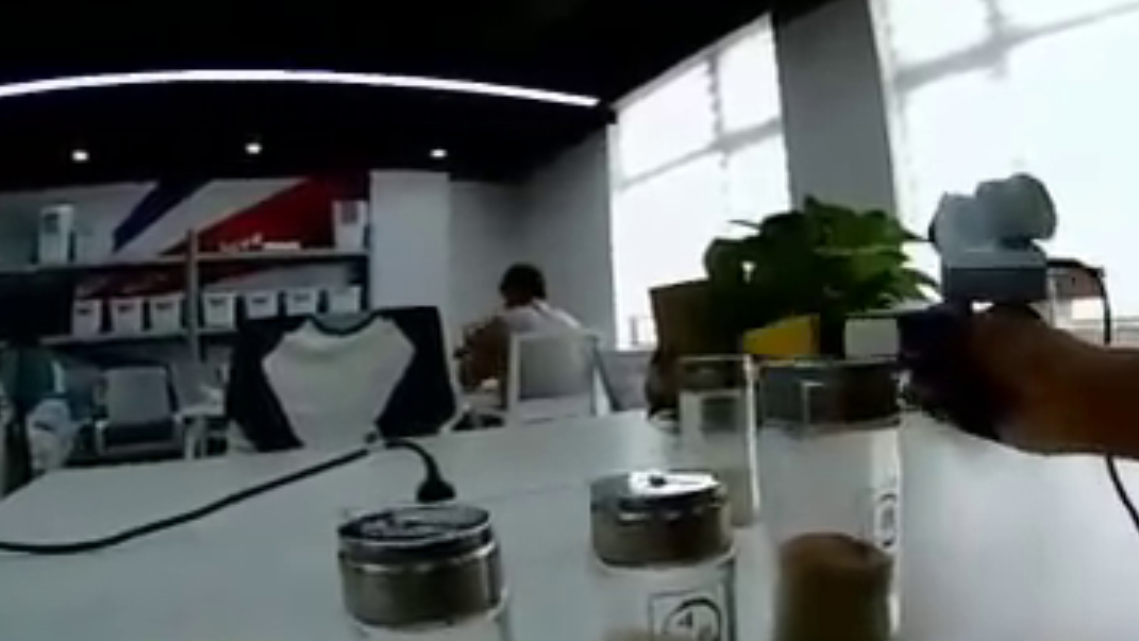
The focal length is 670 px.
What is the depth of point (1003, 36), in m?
2.197
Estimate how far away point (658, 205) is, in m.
4.176
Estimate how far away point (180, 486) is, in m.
0.684
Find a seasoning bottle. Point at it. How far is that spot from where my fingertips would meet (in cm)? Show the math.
Where the fingertips would meet: at (650, 635), depth ≈ 12.4 cm
Seasoning bottle: at (658, 521), depth ≈ 19.4 cm
Ahead = object depth - fingertip depth = 19.4 - 12.4 = 7.0 cm
Right of the fingertips ≈ 0.1 cm
Down from the fingertips ≈ -0.8 cm
Straight-line distance = sqrt(ahead^2 + right^2 + down^2) = sqrt(7.0^2 + 0.1^2 + (-0.8)^2) = 7.0 cm
